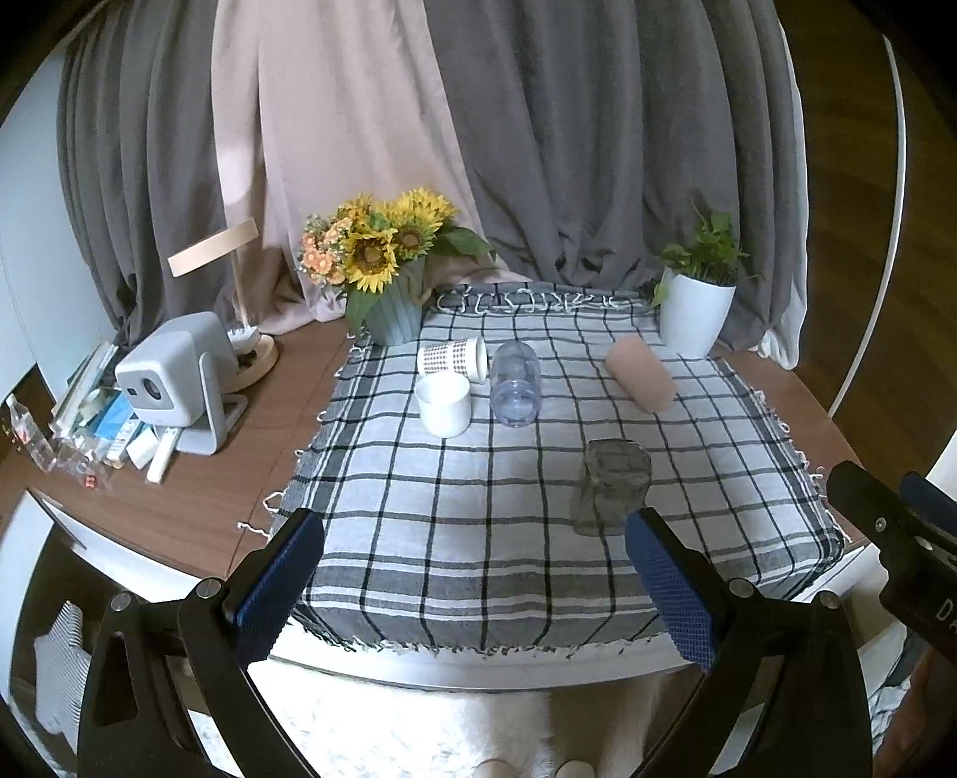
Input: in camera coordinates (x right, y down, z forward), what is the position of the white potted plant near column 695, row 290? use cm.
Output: (36.4, -19.0, 50.2)
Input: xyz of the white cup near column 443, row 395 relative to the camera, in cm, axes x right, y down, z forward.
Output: (-3.8, -1.3, 46.4)
